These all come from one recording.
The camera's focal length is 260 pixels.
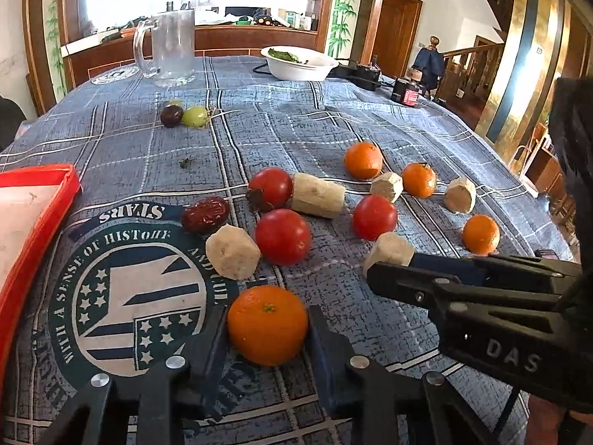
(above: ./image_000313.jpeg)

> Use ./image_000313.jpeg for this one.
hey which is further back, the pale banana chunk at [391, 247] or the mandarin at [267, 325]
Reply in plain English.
the pale banana chunk
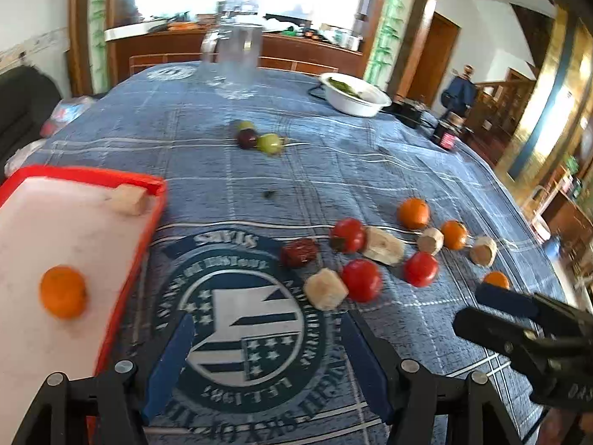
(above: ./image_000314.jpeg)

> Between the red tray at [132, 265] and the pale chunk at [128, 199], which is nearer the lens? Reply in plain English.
Should be the red tray.
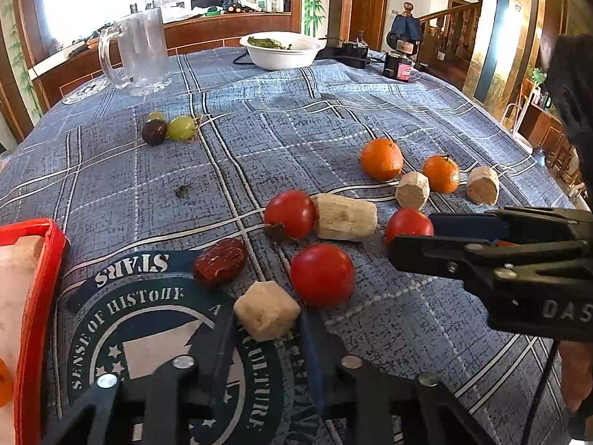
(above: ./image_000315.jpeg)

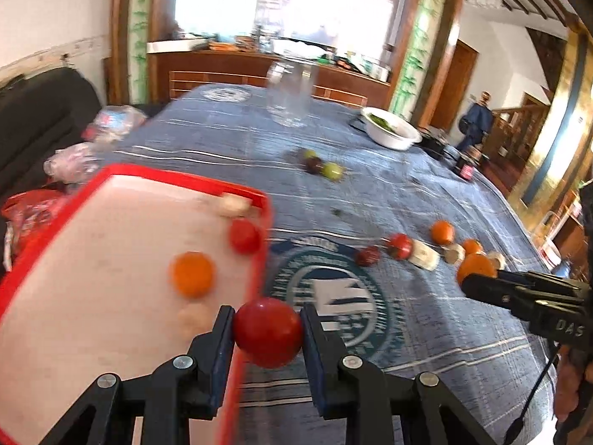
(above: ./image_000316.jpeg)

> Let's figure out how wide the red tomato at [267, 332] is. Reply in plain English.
Just about 27 mm.
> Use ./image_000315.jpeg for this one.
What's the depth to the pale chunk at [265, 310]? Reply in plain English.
It's 107 mm away.
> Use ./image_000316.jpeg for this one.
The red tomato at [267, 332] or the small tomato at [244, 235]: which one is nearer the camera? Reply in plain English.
The red tomato sits closer.
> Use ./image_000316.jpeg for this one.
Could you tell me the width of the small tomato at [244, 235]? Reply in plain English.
About 29 mm, judging by the image.
